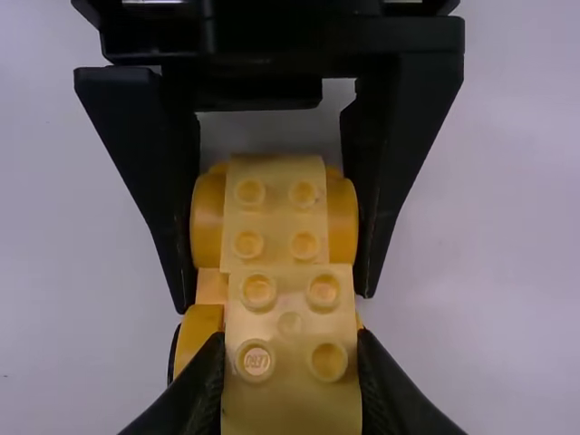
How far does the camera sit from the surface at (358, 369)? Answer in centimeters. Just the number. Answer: 8.5
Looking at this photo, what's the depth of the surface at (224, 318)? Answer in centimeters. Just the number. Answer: 10.6
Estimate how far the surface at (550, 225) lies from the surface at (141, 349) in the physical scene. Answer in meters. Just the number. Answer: 0.178
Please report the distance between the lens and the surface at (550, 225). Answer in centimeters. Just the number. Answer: 15.7
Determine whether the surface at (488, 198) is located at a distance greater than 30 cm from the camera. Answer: Nope.
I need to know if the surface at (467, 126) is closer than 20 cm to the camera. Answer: Yep.
